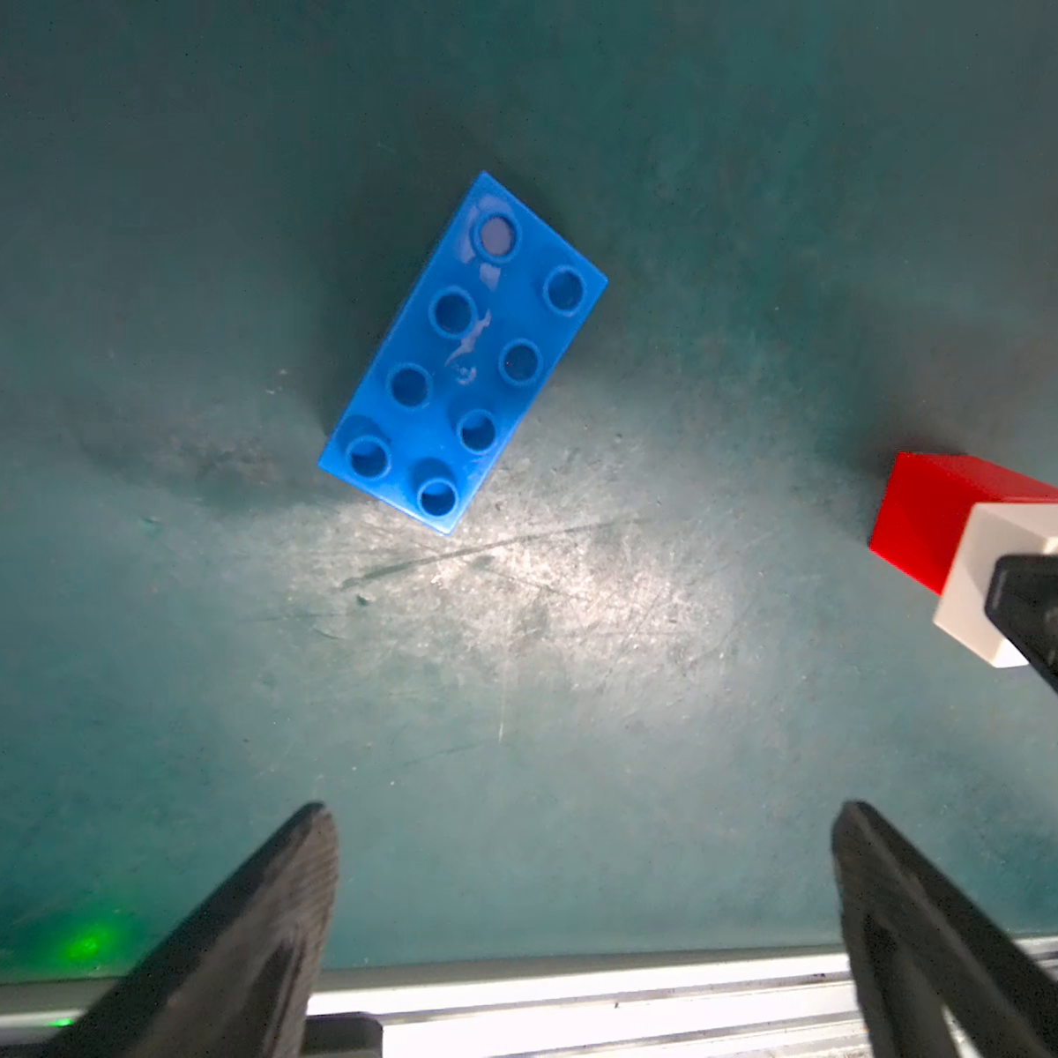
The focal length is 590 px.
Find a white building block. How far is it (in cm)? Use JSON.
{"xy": [1006, 526], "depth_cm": 13.8}
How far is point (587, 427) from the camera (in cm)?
15.1
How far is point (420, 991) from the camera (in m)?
0.205
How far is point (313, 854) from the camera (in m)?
0.088
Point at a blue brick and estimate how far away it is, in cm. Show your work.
Pixel: (506, 292)
Opposite edges: (378, 497), (545, 225)
Size in the image = √((545 - 378)² + (497 - 225)²) = 319 px
Real size ≈ 6.1 cm
Distance from the camera = focal length · real size / size in the image = 590 · 6.1 / 319 = 11.3 cm
